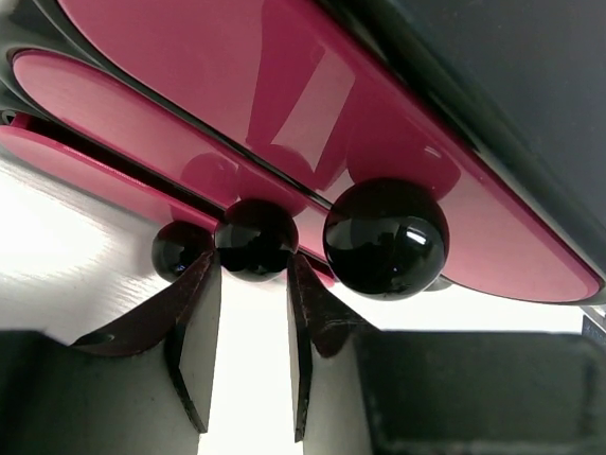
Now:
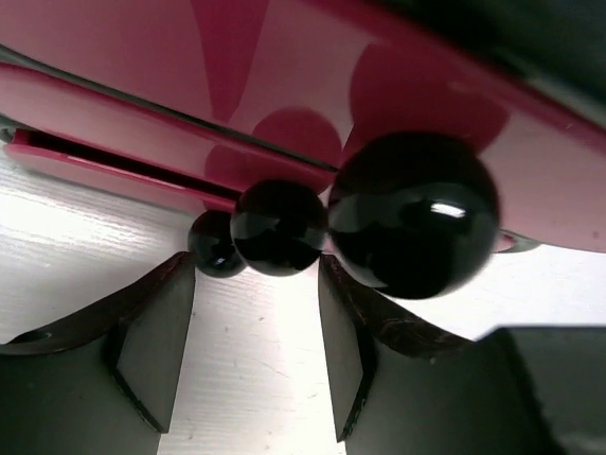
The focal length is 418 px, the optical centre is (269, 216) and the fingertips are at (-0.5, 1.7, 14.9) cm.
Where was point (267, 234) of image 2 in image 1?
[249, 245]
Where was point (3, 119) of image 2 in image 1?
[16, 103]
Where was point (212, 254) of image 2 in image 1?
[179, 260]
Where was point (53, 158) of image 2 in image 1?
[48, 146]
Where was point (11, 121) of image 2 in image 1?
[26, 106]
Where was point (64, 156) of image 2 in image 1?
[59, 145]
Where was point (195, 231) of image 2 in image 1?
[161, 238]
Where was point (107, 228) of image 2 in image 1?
[70, 225]
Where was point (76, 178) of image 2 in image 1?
[51, 169]
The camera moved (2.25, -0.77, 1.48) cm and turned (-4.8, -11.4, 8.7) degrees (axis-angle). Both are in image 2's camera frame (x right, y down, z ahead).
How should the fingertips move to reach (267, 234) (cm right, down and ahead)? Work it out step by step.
Match in image 1: (249, 245)
Lens distortion: small
Without the rotation = (249, 245) rotated by (4.8, 11.4, -8.7) degrees = (334, 206)
Disparity in x = 334 - 267 = 67 px
Pixels from centre = 334 - 269 = 65 px
Depth = (focal length · move right - pixels from centre · move ahead) / disparity = (418 · 2.25 - 65 · 1.48) / 67 = (940.5 - 96.2) / 67 = 844.3 / 67 = 12.6 cm
Right of the camera = (x - centre x) · depth / focal length = (267 - 269) · 12.6 / 418 = -0.1 cm
Down from the camera = (y - centre y) · depth / focal length = (234 - 216) · 12.6 / 418 = 0.5 cm
From the fingertips = (right, down, depth) - fingertips = (-0.1, 0.5, 12.6) - (-0.5, 1.7, 14.9) = (0.4, -1.2, -2.3) cm
Between the fingers? no
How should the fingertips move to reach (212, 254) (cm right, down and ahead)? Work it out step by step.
Match in image 1: (179, 260)
Lens distortion: small
Without the rotation = (179, 260) rotated by (4.8, 11.4, -8.7) degrees = (268, 231)
Disparity in x = 268 - 212 = 56 px
Pixels from centre = 268 - 269 = -1 px
Depth = (focal length · move right - pixels from centre · move ahead) / disparity = (418 · 2.25 - (-1) · 1.48) / 56 = (940.5 - (-1.48)) / 56 = 941.98 / 56 = 16.8 cm
Right of the camera = (x - centre x) · depth / focal length = (212 - 269) · 16.8 / 418 = -2.3 cm
Down from the camera = (y - centre y) · depth / focal length = (254 - 216) · 16.8 / 418 = 1.5 cm
From the fingertips = (right, down, depth) - fingertips = (-2.3, 1.5, 16.8) - (-0.5, 1.7, 14.9) = (-1.8, -0.2, 1.9) cm
Between the fingers? maybe
